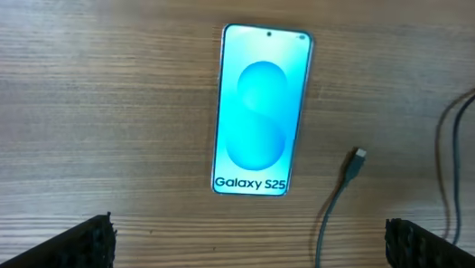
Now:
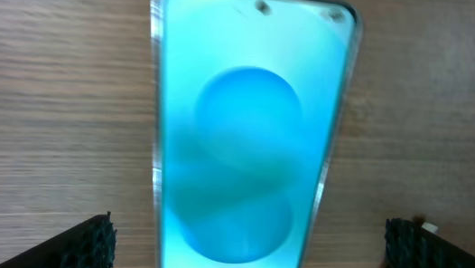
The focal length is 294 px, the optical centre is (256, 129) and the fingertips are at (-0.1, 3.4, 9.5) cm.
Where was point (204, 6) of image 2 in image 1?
[244, 34]
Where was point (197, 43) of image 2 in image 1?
[240, 51]
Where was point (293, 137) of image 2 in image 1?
[284, 95]
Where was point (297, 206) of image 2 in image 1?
[287, 135]
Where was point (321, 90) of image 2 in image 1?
[296, 71]
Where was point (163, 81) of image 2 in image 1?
[223, 69]
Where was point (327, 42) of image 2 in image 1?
[297, 49]
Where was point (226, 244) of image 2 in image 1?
[250, 158]
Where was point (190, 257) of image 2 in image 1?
[230, 166]
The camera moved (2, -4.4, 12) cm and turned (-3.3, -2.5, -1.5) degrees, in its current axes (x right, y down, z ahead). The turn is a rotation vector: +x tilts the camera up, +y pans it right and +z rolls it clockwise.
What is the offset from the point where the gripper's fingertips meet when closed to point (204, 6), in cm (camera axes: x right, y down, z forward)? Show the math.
In image 1: (244, 34)
Lens distortion: small
Without the rotation = (244, 34) rotated by (3.3, 2.5, 1.5) degrees = (259, 15)
Disparity in x = 259 − 204 = 55 px
Pixels from centre = 259 − 256 = 3 px
Depth = (focal length × move right − pixels from centre × move ahead) ÷ disparity = (294 × 2 − 3 × 12) ÷ 55 = (588 − 36) ÷ 55 = 552 ÷ 55 = 10.0 cm
Right of the camera = (x − centre x) × depth ÷ focal length = (204 − 256) × 10.0 ÷ 294 = -1.8 cm
Down from the camera = (y − centre y) × depth ÷ focal length = (6 − 129) × 10.0 ÷ 294 = -4.2 cm
From the fingertips = (right, down, depth) − fingertips = (-1.8, -4.2, 10.0) − (-0.1, 3.4, 9.5) = (-1.7, -7.6, 0.5) cm
Would the fingertips close on that exact spot? no
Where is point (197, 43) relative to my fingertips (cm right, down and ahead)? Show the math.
In image 1: (240, 51)
Lens distortion: small
Without the rotation = (240, 51) rotated by (3.3, 2.5, 1.5) degrees = (255, 32)
Disparity in x = 255 − 197 = 58 px
Pixels from centre = 255 − 256 = -1 px
Depth = (focal length × move right − pixels from centre × move ahead) ÷ disparity = (294 × 2 − (-1) × 12) ÷ 58 = (588 − (-12)) ÷ 58 = 600 ÷ 58 = 10.3 cm
Right of the camera = (x − centre x) × depth ÷ focal length = (197 − 256) × 10.3 ÷ 294 = -2.1 cm
Down from the camera = (y − centre y) × depth ÷ focal length = (43 − 129) × 10.3 ÷ 294 = -3.0 cm
From the fingertips = (right, down, depth) − fingertips = (-2.1, -3.0, 10.3) − (-0.1, 3.4, 9.5) = (-2.0, -6.4, 0.8) cm
Would the fingertips close on that exact spot? no
